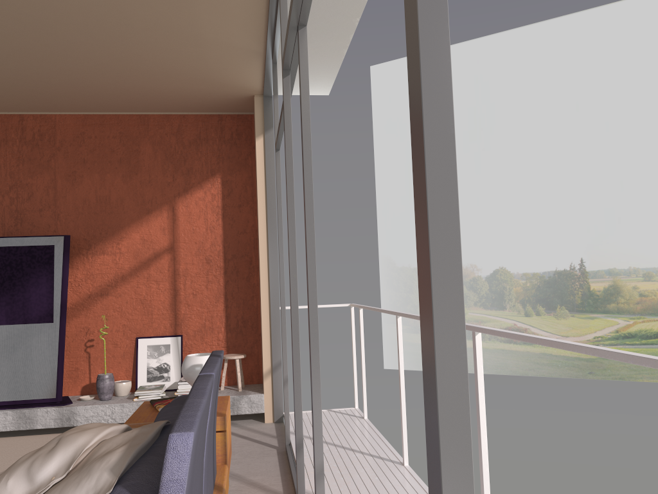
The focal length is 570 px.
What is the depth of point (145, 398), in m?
5.46
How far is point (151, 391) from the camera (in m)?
5.46
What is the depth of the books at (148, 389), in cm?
548.3
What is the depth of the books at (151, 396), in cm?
548.9
